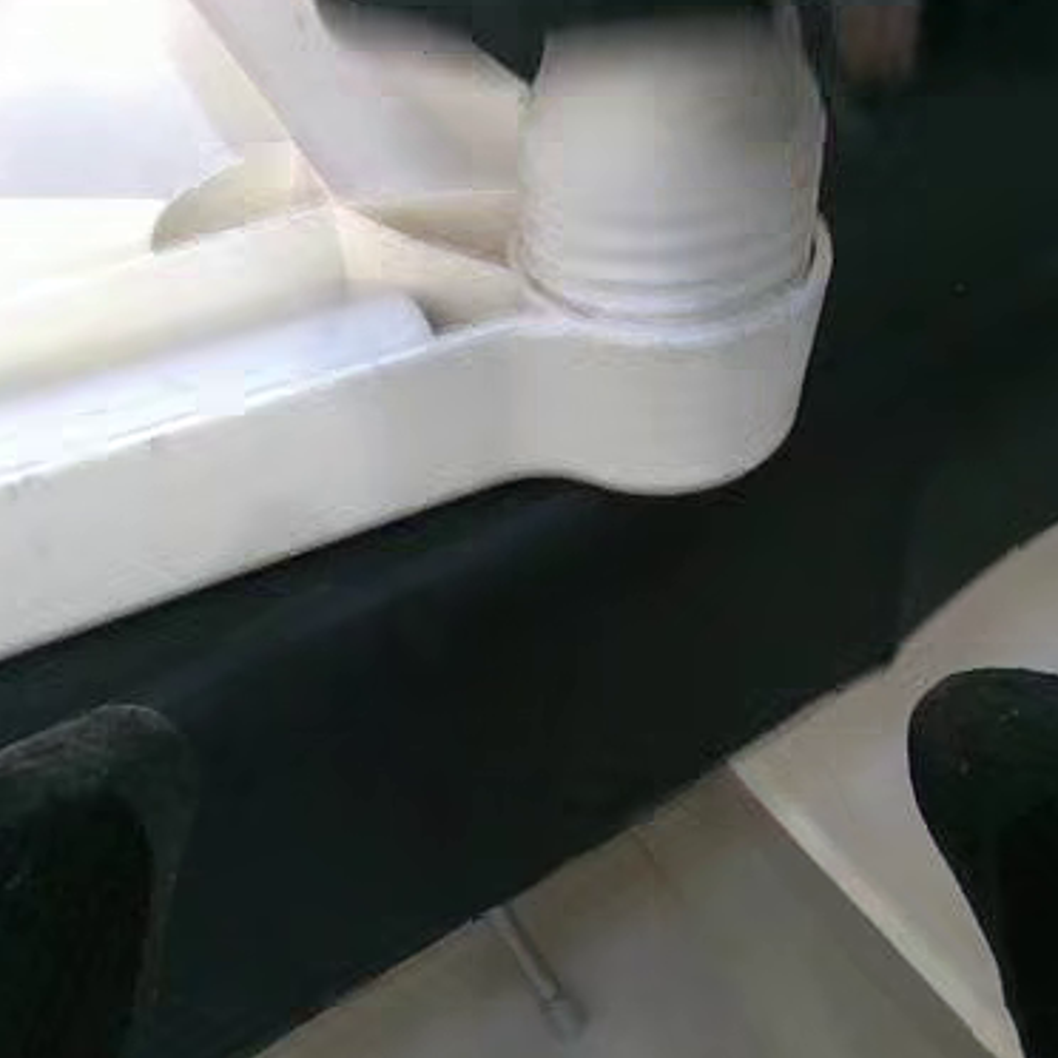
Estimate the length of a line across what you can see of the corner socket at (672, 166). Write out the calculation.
True size ~ 4.5 cm
Endpoints: (524, 166), (820, 166)
Apparent size = 820 - 524 = 296 px
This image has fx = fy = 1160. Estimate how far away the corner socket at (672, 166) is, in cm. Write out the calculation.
Depth = focal length * true size / apparent size = 1160 * 4.5 / 296 = 17.6 cm
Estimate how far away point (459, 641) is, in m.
0.22
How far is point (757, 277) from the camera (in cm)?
18.7
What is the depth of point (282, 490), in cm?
19.5
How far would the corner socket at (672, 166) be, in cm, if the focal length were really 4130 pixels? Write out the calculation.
Depth = focal length * true size / apparent size = 4130 * 4.5 / 296 = 62.8 cm
